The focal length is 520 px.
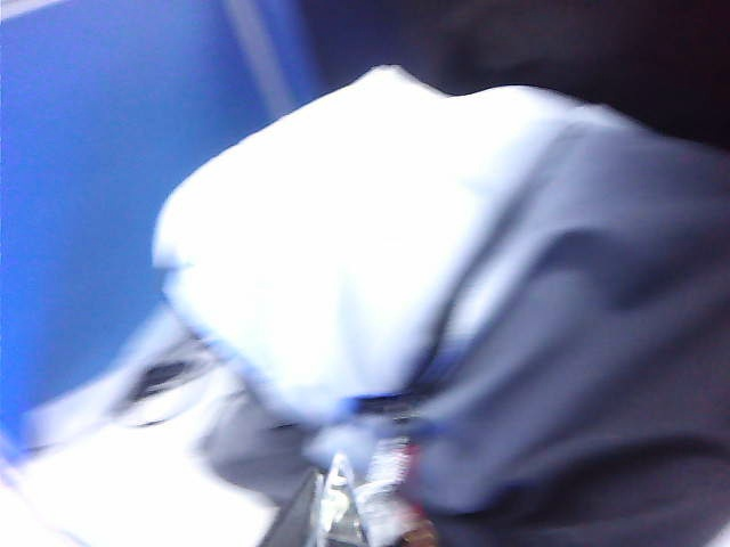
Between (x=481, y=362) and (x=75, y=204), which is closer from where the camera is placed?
(x=481, y=362)

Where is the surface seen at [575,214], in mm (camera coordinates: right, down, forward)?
(120, -33, 305)

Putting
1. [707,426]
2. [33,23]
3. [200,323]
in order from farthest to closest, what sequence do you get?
[33,23], [200,323], [707,426]

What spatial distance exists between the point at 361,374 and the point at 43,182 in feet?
1.68

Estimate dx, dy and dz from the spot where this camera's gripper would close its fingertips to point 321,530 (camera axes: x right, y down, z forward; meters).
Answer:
(0.001, 0.001, -0.018)

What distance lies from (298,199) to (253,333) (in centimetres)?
9.4

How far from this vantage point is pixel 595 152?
1.124 feet

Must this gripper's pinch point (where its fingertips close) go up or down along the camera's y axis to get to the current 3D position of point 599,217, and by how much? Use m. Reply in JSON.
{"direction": "up", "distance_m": 0.069}

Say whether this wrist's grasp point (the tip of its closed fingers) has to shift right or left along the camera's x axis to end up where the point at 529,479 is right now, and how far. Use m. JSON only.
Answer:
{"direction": "right", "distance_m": 0.092}

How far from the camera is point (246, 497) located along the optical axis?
1.552 ft

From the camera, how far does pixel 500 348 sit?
0.998 ft

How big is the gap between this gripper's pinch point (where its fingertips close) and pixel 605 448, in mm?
213

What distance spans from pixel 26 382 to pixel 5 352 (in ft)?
0.15

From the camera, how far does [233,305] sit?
13.59 inches

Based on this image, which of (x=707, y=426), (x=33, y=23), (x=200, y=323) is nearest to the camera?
(x=707, y=426)

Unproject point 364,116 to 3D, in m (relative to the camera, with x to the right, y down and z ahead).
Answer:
(-0.005, -0.119, 0.397)

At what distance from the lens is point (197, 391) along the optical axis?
0.62m

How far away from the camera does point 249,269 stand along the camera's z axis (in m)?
0.34

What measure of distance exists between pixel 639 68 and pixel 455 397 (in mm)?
300

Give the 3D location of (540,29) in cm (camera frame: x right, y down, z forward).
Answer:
(14.4, -20.7, 44.5)

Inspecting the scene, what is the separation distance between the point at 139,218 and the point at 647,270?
0.64 m

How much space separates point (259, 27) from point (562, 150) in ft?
2.06

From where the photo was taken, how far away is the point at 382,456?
1.052 ft

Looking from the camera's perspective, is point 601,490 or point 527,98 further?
point 527,98

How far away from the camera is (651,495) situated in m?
0.25

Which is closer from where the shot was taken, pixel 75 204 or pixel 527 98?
pixel 527 98

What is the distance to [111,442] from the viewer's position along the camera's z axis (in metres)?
0.60
